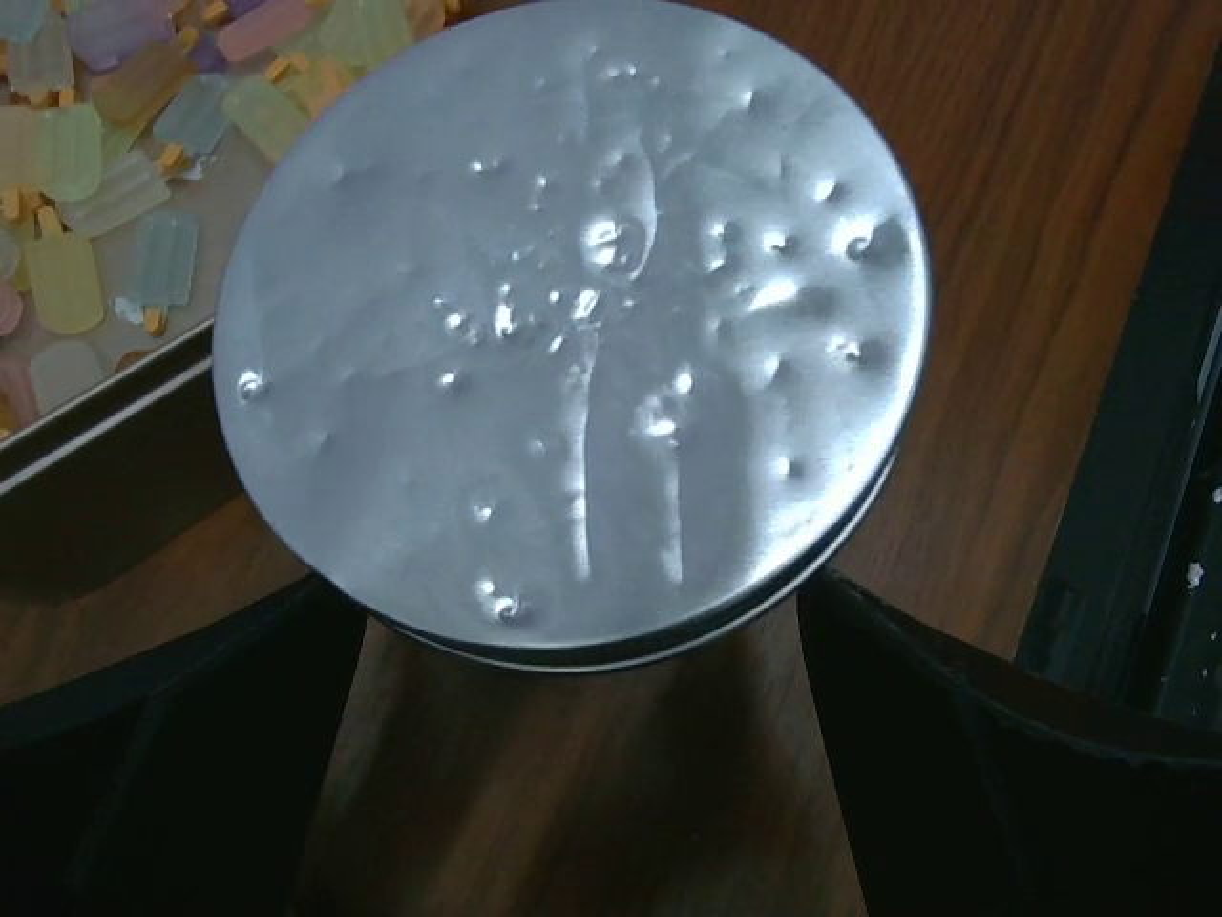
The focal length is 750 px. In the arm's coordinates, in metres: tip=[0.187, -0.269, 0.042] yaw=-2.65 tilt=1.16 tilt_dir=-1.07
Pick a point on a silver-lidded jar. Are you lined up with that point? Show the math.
Silver-lidded jar: at (573, 325)
Where the gripper would land if it went straight down: (582, 587)
Gap right in the picture ≈ 0.001 m
Gap up in the picture ≈ 0.017 m
Picture right, in the arm's axes = (cos(yaw), sin(yaw)) = (cos(-2.65), sin(-2.65)) = (-0.882, -0.472)
Picture up, in the arm's axes = (-sin(yaw), cos(yaw)) = (0.472, -0.882)
Move = gap right * picture right + gap up * picture up = 0.001 * (-0.882, -0.472) + 0.017 * (0.472, -0.882) = (0.007, -0.015) m
New position = tip + move = (0.187, -0.269) + (0.007, -0.015) = (0.194, -0.284) m
Distance to move = sqrt(0.007^2 + (-0.015)^2) = 0.017 m
Lined up (within 0.02 m)? 0.017 < 0.02, so yes
